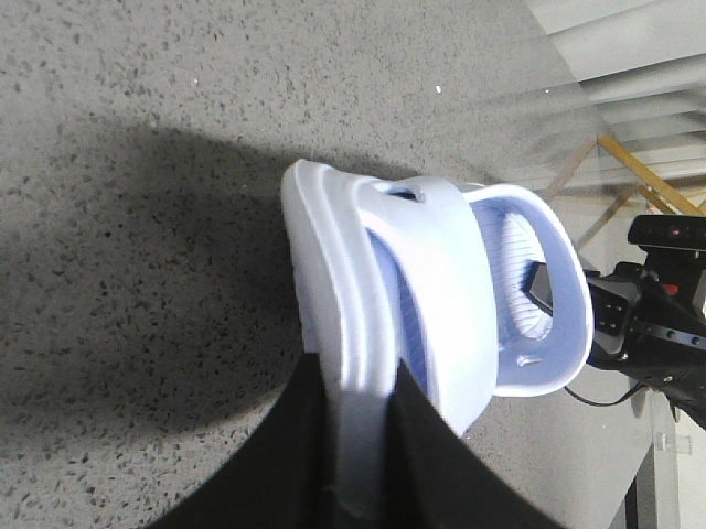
Looking at the surface at [113, 284] and the surface at [263, 490], the one further back is the surface at [113, 284].
The segment joining the surface at [263, 490] and the surface at [666, 301] has a length of 0.33 meters.
Seen from the camera, the surface at [666, 301] lies further off than the surface at [265, 477] by about 0.26 meters.
